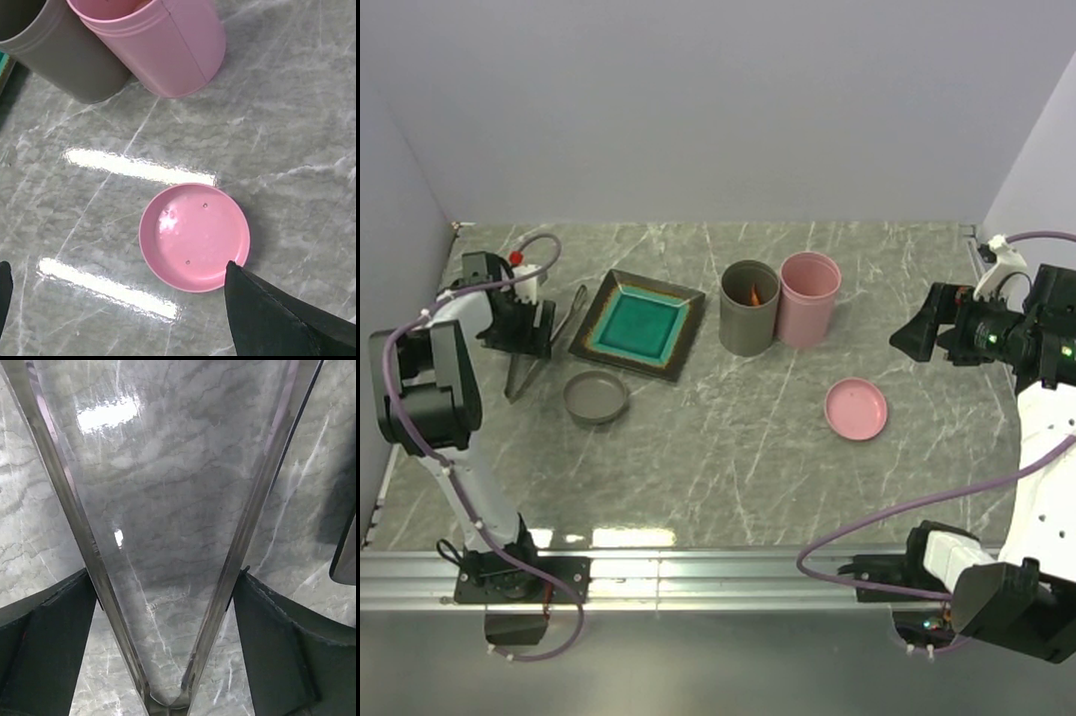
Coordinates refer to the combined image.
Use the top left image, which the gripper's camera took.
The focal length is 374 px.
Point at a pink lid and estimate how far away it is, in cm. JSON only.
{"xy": [193, 238], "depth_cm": 39.3}
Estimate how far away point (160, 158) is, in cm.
42.4
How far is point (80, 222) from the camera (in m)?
0.46
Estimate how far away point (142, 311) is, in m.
0.42
